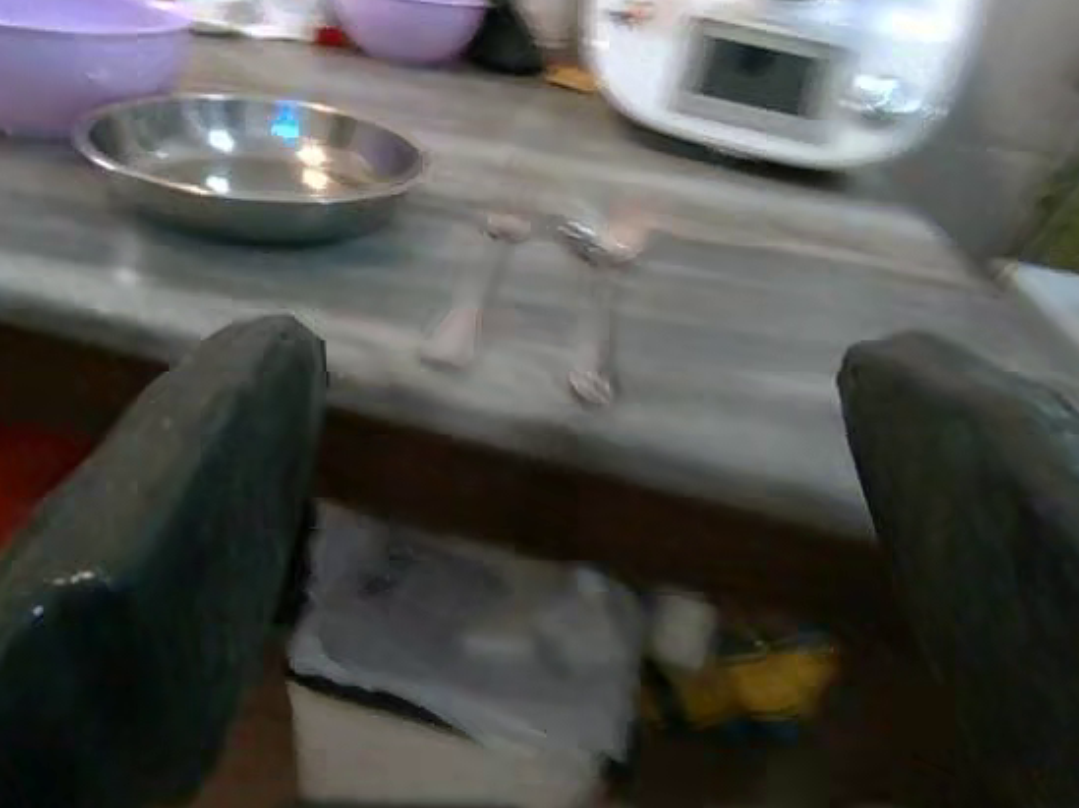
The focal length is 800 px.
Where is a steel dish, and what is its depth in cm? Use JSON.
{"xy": [250, 164], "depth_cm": 41.9}
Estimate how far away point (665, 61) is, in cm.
63.5
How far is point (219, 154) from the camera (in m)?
0.421
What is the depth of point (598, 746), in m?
0.726
